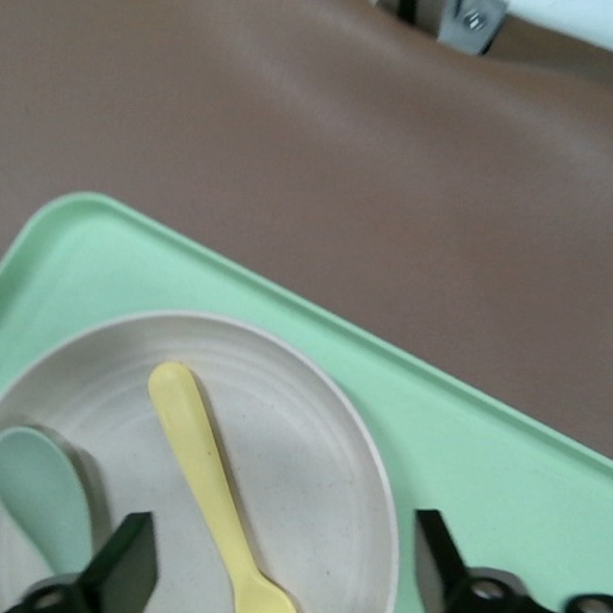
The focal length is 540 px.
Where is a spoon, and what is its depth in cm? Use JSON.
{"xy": [44, 493], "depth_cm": 23.5}
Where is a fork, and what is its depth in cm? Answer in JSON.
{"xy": [220, 511], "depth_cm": 23.5}
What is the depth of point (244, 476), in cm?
24.2
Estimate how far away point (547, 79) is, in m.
0.28
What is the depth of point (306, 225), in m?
0.28
